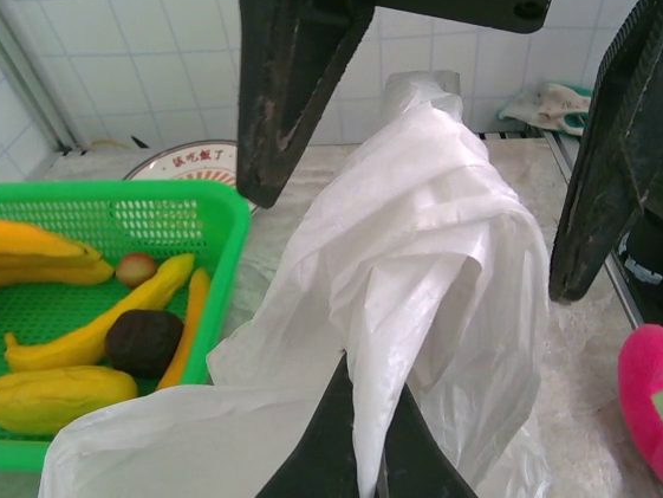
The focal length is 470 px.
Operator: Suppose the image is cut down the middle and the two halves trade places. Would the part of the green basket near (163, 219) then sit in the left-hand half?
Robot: no
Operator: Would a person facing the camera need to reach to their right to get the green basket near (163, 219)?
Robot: yes
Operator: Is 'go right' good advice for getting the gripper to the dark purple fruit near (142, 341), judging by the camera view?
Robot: no
